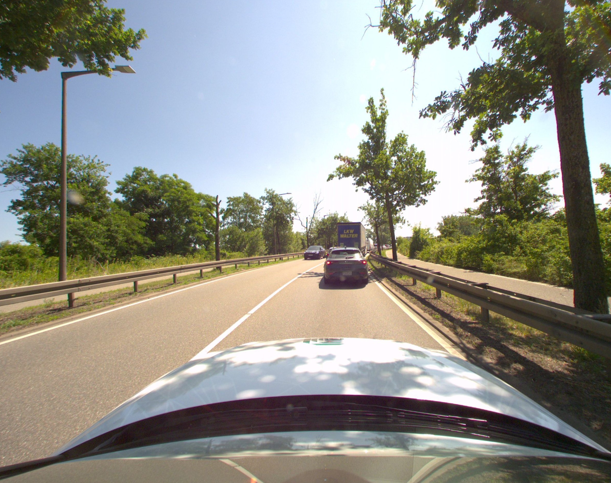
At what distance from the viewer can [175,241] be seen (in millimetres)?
28981

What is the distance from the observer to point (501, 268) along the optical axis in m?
9.04

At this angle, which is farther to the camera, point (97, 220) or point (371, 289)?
point (97, 220)

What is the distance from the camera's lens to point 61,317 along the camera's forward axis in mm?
5708

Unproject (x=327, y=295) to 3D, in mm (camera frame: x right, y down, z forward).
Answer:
(693, 1623, 7616)

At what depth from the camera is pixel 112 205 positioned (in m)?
25.8

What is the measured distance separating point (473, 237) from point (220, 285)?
1253cm

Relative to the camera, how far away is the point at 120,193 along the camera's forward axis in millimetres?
31444

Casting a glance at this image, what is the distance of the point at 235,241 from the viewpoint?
1646 inches

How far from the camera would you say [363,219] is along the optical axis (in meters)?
25.1

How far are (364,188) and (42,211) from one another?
21.7 meters

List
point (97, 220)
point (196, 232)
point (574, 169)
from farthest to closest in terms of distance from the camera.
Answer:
point (196, 232), point (97, 220), point (574, 169)

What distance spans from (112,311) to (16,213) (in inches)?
917

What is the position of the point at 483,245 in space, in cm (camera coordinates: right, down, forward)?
(787, 15, 1052)

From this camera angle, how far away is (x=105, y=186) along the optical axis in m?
22.2

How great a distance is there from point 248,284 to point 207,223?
24881mm

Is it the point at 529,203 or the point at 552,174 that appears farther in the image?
the point at 529,203

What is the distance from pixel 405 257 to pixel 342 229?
23.0 ft

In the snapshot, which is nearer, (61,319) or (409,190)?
(61,319)

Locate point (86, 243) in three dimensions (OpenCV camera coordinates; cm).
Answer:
(-1590, 17, 1930)

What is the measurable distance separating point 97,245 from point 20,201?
7277 mm

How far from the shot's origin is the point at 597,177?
7686 mm

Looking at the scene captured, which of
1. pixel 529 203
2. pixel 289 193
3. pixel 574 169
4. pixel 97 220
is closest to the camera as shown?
pixel 574 169
